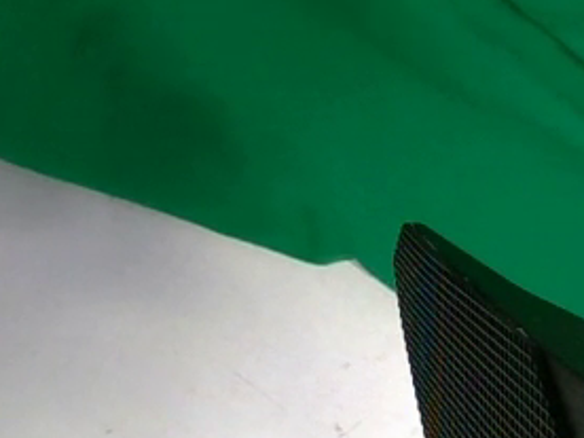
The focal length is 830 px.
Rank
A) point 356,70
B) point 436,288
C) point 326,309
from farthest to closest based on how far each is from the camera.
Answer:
1. point 326,309
2. point 356,70
3. point 436,288

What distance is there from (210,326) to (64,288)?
0.05 meters

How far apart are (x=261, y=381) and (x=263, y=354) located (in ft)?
0.04

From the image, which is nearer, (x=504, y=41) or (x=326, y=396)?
(x=504, y=41)

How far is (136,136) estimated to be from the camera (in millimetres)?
231

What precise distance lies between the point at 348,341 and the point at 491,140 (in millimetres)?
88

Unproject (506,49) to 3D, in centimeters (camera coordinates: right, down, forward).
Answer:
(7.2, -5.7, 28.2)

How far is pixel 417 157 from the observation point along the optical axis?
284mm

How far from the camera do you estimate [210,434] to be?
29.8 cm

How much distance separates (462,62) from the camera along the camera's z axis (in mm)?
275

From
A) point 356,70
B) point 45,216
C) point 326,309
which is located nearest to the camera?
point 45,216

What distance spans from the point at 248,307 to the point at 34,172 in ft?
0.29

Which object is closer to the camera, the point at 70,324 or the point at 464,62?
the point at 70,324

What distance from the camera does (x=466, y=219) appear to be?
30.7 cm

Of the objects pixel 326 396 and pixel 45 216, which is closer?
pixel 45 216

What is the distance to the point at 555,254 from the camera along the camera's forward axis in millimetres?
338

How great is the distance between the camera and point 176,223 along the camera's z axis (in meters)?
0.25

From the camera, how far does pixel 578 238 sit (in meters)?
0.34

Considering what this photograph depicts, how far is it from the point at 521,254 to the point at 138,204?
15.9 cm

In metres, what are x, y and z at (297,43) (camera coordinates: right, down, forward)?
(0.002, -0.052, 0.244)

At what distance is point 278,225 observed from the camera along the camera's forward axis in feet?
0.88

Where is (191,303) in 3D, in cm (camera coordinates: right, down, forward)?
(-3.3, 2.7, 26.8)
